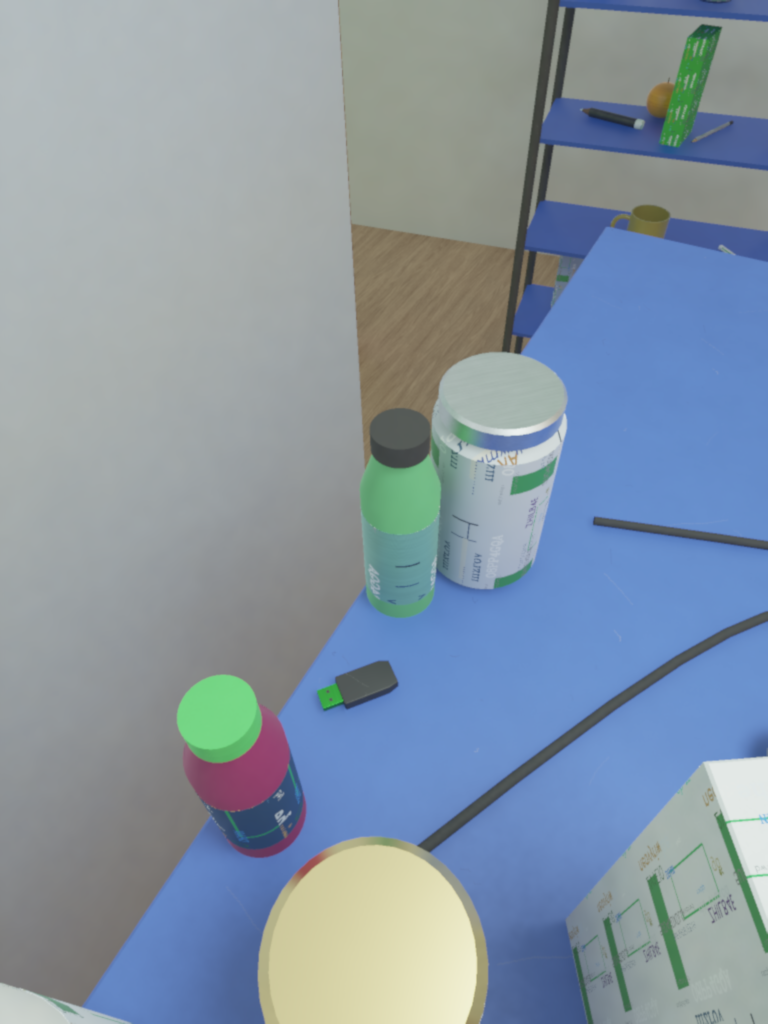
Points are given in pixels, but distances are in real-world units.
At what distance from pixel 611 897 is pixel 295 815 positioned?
0.15 meters

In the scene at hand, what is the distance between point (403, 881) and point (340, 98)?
32.50 inches

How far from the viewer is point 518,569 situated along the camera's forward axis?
42.9 centimetres

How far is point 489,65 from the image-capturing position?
6.827 feet

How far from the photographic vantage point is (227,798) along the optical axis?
277mm

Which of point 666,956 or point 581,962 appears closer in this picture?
point 666,956

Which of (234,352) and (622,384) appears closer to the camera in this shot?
(622,384)

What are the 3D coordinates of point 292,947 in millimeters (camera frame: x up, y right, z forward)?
(-140, -29, 222)

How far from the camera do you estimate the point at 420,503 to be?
0.35m

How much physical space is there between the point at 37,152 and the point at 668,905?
57.9cm

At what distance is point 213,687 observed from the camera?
271 mm

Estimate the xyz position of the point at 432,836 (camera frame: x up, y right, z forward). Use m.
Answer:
(-0.160, 0.024, 0.341)

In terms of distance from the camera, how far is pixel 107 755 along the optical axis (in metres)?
0.85

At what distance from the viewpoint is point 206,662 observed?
99.3cm

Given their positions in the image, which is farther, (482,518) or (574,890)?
(482,518)

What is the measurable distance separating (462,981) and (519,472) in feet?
0.73

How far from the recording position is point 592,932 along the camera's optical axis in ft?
0.92
